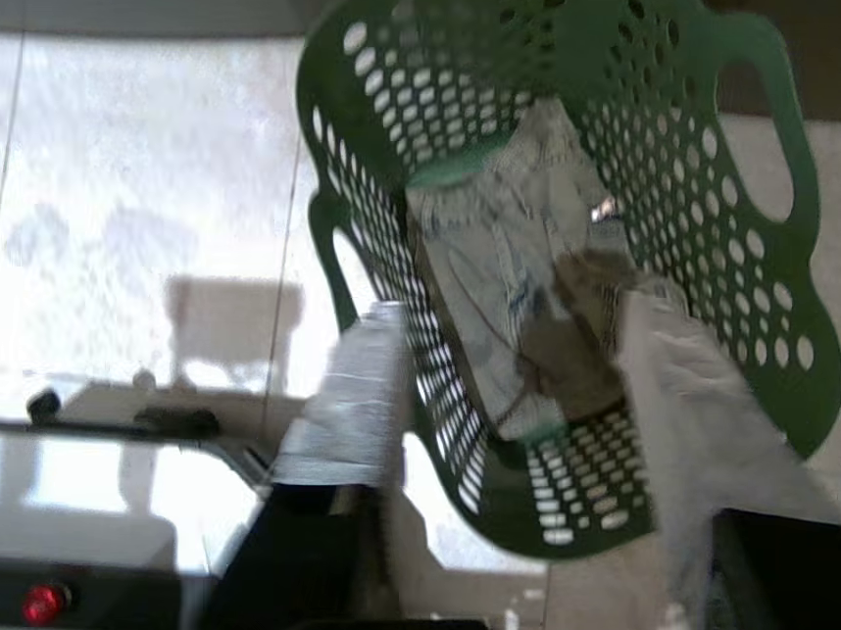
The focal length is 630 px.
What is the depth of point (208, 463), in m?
0.45
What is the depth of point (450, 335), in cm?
65.1
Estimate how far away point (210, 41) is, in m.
0.71
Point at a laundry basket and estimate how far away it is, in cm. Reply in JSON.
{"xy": [433, 59], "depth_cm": 50.3}
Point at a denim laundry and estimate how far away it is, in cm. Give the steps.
Pixel: (524, 265)
Opposite edges: (486, 158), (585, 416)
Apparent size = sqrt((585 - 486)^2 + (416 - 158)^2) = 276 px
True size: about 28.8 cm
Depth = focal length * true size / apparent size = 630 * 28.8 / 276 = 65.7 cm
